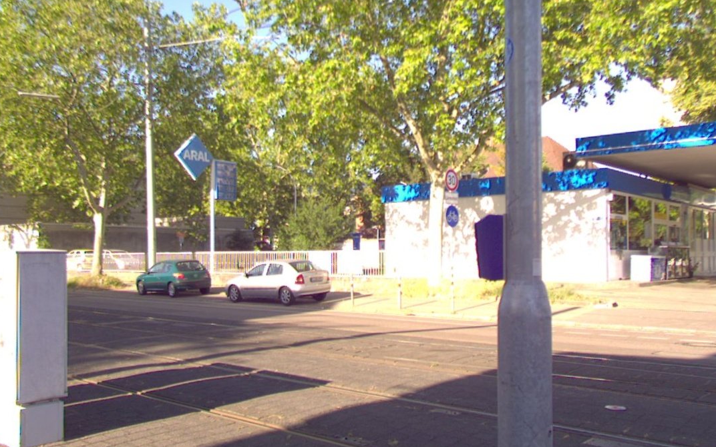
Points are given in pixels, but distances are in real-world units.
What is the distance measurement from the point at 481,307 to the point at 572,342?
7716mm

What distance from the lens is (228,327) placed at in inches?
512

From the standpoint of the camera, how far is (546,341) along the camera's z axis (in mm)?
10999

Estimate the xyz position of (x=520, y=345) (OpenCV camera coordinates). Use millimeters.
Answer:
(2465, 1800, 10115)

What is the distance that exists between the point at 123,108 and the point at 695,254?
1103 inches

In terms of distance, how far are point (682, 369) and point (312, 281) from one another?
47.6 ft

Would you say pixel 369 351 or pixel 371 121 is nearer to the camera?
pixel 369 351

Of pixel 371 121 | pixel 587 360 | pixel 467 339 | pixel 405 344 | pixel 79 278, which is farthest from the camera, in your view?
pixel 79 278

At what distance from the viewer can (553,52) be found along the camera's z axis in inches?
78.3

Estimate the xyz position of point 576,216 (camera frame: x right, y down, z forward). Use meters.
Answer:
(7.67, -0.22, 23.60)

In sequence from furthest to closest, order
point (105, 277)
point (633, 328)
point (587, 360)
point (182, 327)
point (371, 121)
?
point (105, 277), point (371, 121), point (633, 328), point (182, 327), point (587, 360)

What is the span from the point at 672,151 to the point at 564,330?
11.9 metres

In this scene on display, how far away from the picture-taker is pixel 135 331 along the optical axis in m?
12.2

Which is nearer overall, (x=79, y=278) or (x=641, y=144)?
(x=641, y=144)

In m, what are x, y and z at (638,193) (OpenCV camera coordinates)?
(10.55, -1.08, 25.29)

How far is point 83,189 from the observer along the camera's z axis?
118 feet

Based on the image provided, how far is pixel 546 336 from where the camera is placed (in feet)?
39.6

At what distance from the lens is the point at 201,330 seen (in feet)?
39.7

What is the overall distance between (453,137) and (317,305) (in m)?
6.71

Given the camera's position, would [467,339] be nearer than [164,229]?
Yes

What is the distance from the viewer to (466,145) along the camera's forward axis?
67.4 feet

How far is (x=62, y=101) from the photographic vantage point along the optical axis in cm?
3039

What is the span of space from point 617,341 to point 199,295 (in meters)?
19.5
